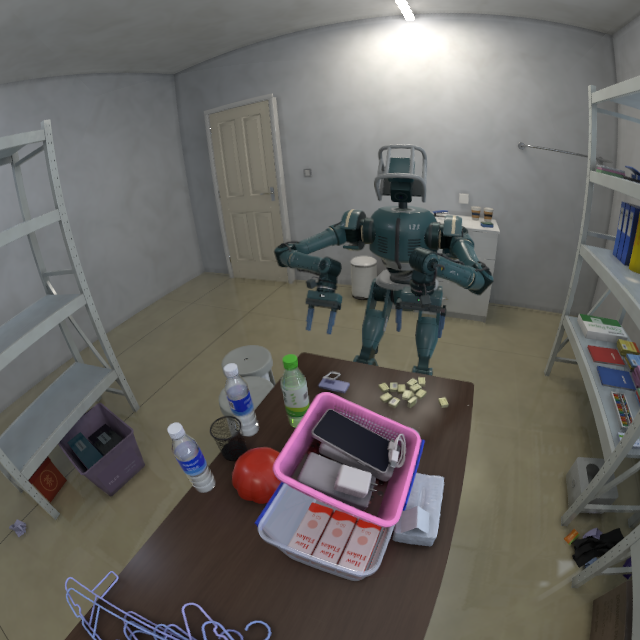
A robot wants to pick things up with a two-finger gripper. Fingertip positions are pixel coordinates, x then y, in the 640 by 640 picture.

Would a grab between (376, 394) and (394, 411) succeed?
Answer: Yes

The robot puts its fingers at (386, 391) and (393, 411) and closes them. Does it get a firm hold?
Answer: No

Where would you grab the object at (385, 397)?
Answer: [[378, 394], [399, 408]]

